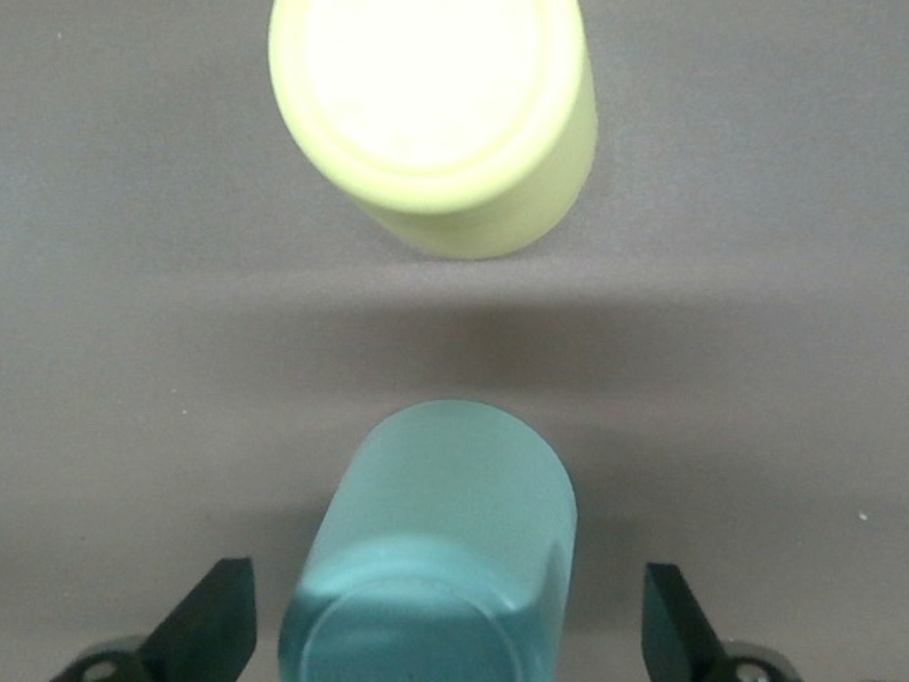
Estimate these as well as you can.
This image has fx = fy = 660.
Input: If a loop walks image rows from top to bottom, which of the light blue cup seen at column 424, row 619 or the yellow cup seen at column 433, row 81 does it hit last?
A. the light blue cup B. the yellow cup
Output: A
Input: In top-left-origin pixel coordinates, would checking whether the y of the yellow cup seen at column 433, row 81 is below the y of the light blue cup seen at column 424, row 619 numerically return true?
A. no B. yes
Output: B
